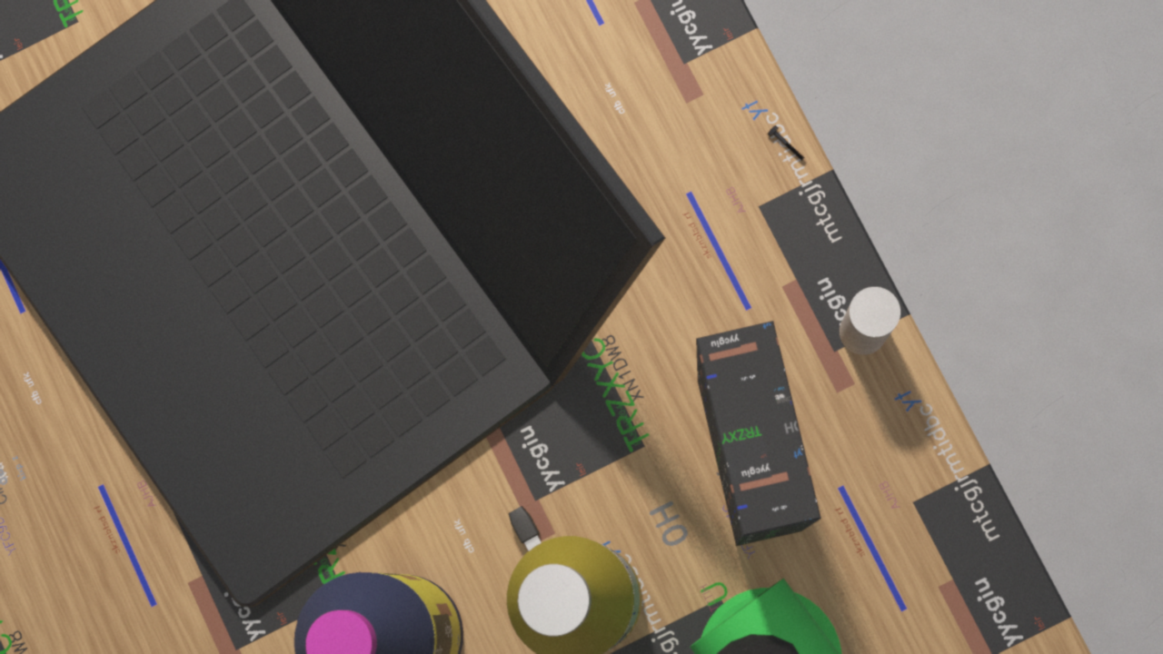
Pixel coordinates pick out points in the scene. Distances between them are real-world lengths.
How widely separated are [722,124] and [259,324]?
284mm

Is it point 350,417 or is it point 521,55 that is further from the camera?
point 350,417

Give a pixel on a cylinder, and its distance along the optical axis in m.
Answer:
[869, 321], 0.958 m

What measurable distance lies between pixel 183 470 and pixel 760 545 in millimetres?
321

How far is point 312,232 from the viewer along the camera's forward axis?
1.046 m

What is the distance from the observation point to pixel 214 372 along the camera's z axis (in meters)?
1.040

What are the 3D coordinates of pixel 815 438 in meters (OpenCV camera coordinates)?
(0.129, 0.061, 1.025)

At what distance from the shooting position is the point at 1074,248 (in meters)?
1.948

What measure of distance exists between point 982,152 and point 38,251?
1.178m

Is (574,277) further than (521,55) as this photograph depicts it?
Yes

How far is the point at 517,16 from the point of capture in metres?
1.070

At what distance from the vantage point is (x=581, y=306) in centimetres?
94.3

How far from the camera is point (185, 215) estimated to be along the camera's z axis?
1.053 metres

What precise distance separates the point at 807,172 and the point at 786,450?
0.249m

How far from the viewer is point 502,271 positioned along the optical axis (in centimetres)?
100.0

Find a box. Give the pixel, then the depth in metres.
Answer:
(755, 433), 0.847 metres

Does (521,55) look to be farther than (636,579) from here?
No

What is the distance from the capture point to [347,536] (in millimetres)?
1024

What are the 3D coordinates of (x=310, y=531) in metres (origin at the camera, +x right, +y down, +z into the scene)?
(-0.149, 0.113, 1.024)
